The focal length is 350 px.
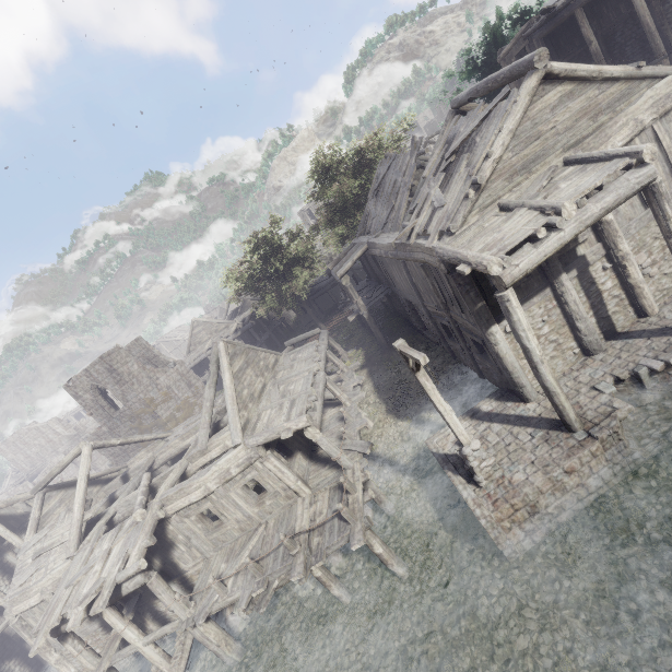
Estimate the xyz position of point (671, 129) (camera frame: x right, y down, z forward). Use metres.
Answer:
(10.06, -6.20, 10.27)

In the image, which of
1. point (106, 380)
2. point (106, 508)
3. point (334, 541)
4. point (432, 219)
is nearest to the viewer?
point (334, 541)

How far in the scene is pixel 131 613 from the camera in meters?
14.1

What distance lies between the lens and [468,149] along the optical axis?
10.9 m

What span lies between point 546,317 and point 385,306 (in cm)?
1483

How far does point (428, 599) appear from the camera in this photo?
989cm

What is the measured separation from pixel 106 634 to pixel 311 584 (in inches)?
414

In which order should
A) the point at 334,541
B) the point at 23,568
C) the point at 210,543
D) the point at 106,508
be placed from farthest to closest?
1. the point at 106,508
2. the point at 23,568
3. the point at 210,543
4. the point at 334,541

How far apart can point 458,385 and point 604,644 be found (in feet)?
32.4

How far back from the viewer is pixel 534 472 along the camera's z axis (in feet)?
30.0

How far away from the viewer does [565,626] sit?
7.54 meters

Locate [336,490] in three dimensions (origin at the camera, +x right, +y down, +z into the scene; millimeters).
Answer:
(11, 5528, 12620)

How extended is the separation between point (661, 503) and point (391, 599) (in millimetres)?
7579

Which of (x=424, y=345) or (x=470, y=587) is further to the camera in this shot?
(x=424, y=345)

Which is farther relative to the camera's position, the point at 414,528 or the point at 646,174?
the point at 414,528

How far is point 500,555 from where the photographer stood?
31.1 feet

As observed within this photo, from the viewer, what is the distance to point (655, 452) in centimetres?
903

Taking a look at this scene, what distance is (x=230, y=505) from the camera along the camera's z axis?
1339 cm

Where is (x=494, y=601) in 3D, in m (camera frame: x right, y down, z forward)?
(3.98, 6.65, 8.76)

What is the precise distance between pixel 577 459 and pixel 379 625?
7296mm

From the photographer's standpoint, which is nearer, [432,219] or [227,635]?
[432,219]

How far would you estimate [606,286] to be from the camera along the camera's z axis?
11054mm

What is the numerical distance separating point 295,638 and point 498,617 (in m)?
6.86
